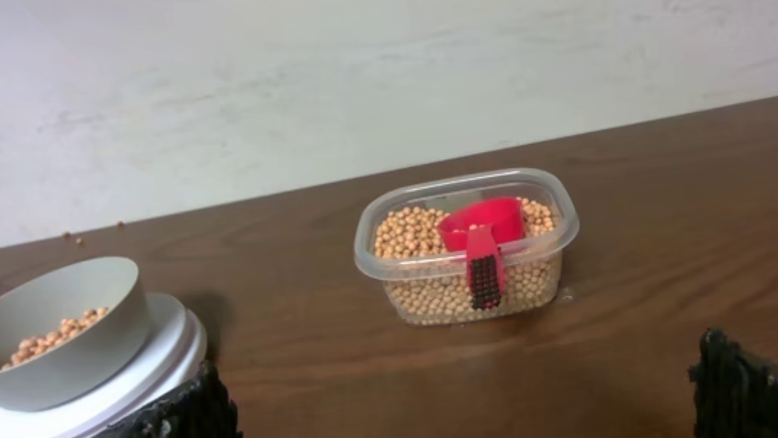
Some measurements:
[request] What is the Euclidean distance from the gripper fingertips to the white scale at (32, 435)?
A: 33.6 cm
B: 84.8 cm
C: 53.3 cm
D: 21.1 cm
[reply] A
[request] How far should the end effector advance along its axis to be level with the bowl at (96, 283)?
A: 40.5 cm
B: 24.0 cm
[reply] B
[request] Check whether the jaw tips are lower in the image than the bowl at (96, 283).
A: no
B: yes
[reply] B
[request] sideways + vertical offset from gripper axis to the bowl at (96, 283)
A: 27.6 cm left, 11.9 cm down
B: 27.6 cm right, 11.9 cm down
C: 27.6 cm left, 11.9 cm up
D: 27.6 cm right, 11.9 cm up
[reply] A
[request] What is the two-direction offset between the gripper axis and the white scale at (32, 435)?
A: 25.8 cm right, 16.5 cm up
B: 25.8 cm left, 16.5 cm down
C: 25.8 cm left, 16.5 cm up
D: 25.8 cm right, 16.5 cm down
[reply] B
